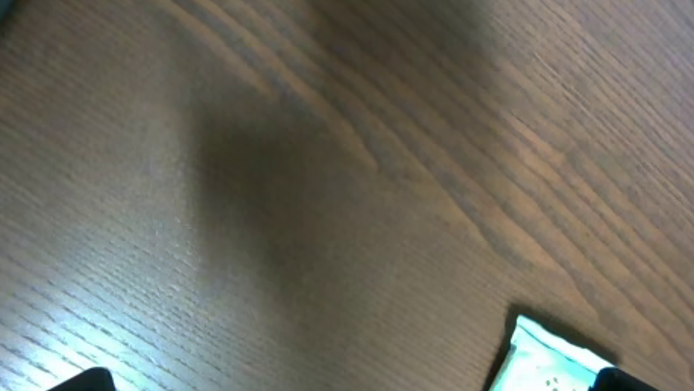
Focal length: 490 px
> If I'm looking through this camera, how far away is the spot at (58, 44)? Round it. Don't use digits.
Twenty-one centimetres
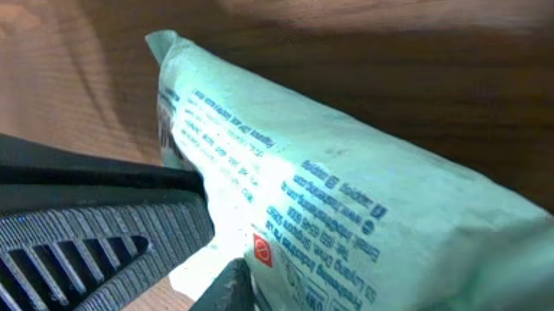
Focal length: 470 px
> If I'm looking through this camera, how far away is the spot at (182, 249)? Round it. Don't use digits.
Eleven centimetres
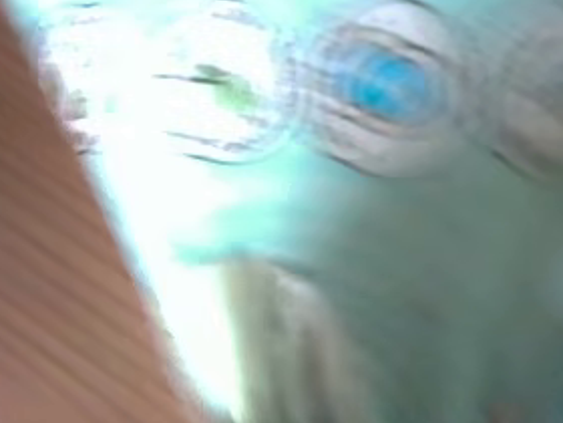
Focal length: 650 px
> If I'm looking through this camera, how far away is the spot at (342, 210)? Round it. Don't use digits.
Eight centimetres
